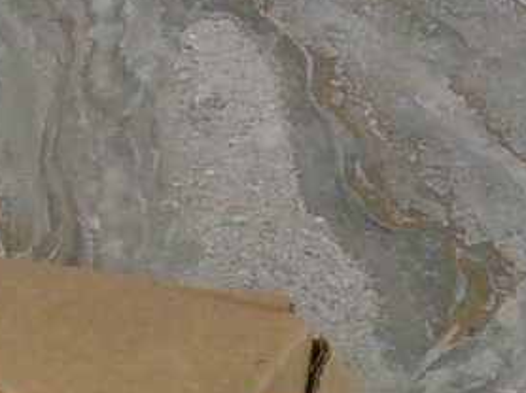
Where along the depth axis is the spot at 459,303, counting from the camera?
0.244 m.
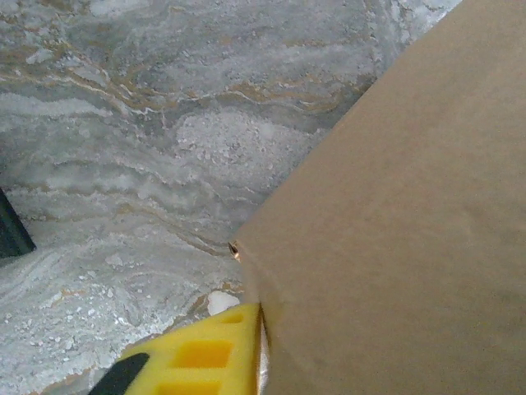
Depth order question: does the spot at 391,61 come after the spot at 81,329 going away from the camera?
Yes.
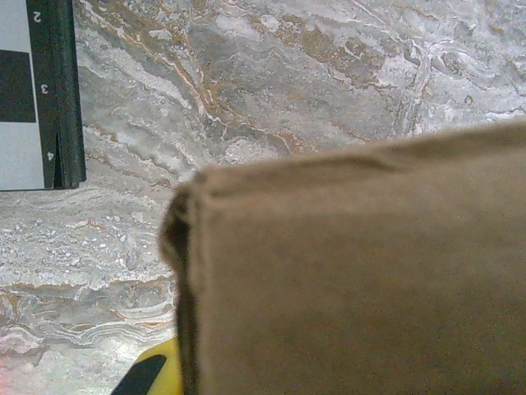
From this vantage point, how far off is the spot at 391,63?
0.334 m.
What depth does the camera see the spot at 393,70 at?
0.337 m.
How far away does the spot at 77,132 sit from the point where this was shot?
0.230 m.
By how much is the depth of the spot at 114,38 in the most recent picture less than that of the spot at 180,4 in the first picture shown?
0.080 m.
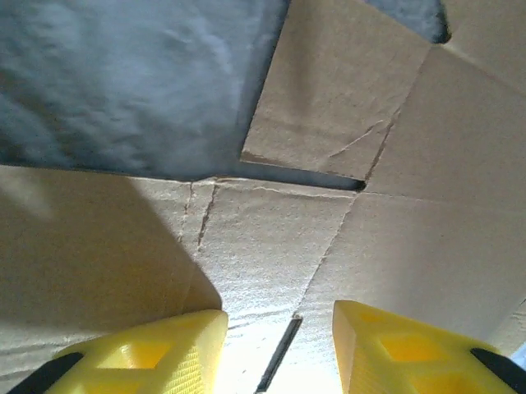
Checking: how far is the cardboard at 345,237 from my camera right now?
0.094 m.
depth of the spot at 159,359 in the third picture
0.062 m.
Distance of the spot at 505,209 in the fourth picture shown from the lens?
0.131 m.
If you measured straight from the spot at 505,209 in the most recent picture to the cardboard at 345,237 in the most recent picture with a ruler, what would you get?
0.084 m.
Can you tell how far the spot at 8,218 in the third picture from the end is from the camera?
0.193 m.
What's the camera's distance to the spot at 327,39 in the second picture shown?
0.254 m.
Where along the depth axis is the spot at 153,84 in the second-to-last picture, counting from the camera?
0.250 m.
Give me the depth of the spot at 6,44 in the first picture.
0.330 m.
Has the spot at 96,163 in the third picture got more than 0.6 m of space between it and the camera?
No.
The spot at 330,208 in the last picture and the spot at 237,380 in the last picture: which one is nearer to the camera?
The spot at 330,208 in the last picture.
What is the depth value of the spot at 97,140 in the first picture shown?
0.299 m.
